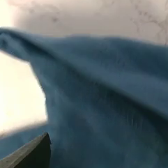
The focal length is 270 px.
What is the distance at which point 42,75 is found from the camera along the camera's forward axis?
0.16m

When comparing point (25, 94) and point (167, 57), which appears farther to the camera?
point (25, 94)

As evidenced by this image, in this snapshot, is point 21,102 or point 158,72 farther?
point 21,102

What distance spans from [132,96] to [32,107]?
69 mm

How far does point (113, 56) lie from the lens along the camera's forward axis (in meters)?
0.15

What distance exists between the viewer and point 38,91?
0.585 feet

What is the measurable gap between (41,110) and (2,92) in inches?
1.09

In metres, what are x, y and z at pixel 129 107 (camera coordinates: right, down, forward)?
(0.026, 0.014, 0.154)

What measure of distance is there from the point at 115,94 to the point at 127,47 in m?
0.03

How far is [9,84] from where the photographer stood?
0.595ft

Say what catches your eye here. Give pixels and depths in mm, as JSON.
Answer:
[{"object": "teal cloth", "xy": [127, 97], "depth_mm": 148}]

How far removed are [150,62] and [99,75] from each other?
0.097 feet

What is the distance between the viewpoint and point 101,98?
6.15 inches

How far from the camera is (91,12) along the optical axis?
16.2 centimetres

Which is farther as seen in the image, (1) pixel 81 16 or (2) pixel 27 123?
(2) pixel 27 123

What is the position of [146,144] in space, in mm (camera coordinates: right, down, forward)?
(37, 37, 159)

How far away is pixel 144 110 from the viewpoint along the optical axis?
0.499 ft

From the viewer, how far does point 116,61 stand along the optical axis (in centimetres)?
15.2
